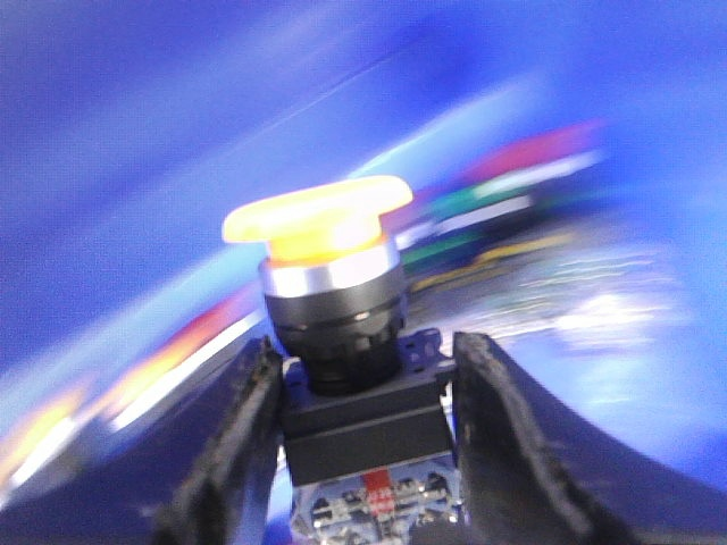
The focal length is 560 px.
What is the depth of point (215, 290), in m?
0.28
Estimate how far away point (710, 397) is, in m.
0.28
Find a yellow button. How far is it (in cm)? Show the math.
Pixel: (319, 224)
Opposite edges: (244, 241), (403, 205)
Size in pixels = sqrt((403 - 244)^2 + (241 - 205)^2) = 163 px
Real size ≈ 2.9 cm
Depth = focal length * real size / size in pixels = 560 * 2.9 / 163 = 10.0 cm
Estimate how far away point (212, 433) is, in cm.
7.5
